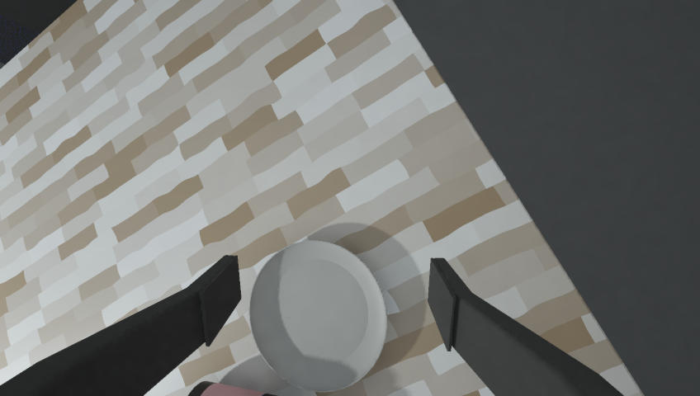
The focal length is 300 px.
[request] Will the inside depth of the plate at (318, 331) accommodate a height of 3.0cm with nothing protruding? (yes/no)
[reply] no
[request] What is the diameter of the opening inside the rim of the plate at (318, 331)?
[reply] roughly 15.9cm
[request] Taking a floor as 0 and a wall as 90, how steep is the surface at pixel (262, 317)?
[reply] roughly 21 degrees
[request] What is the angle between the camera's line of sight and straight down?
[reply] roughly 16 degrees
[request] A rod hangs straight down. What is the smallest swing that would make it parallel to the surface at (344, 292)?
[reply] roughly 90 degrees
